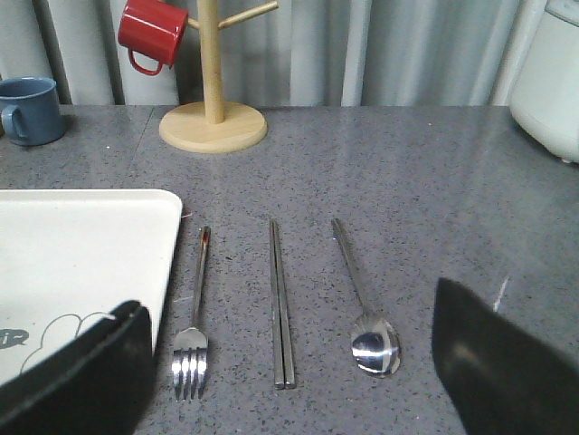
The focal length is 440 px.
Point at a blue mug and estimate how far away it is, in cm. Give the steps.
Position in the image: (27, 109)
Edge pixels: (22, 77), (38, 145)
Size in the image = √((38 − 22)² + (145 − 77)²) = 70 px
Physical size ≈ 9.1 cm
Depth = focal length × physical size ÷ size in the image = 440 × 9.1 ÷ 70 = 57.2 cm
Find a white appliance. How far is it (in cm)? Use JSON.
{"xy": [553, 72], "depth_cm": 56.2}
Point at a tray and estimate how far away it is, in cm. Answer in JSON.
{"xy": [81, 245], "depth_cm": 42.0}
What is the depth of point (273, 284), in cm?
38.7
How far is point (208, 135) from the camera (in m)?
0.594
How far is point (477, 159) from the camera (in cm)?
59.4
